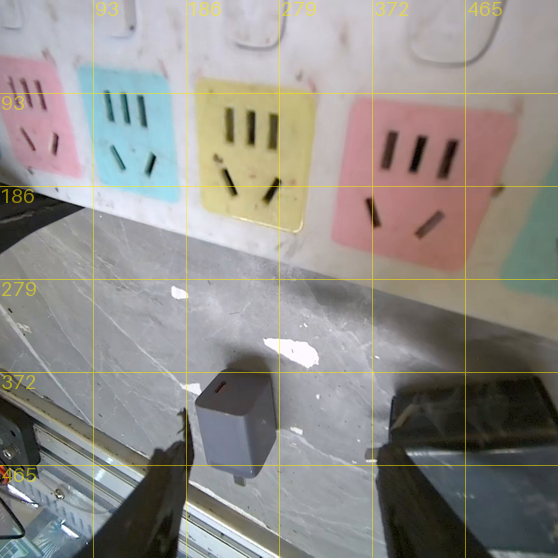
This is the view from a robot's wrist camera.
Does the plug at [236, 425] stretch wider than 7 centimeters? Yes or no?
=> no
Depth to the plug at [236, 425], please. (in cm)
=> about 13.3 centimeters
